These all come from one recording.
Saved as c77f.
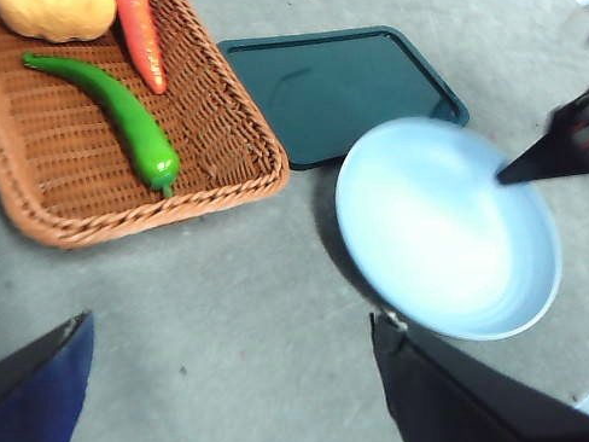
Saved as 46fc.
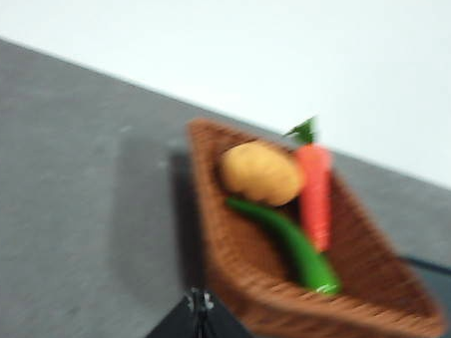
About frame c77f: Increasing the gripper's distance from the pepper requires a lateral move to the right.
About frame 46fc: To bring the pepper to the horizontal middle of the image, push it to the left.
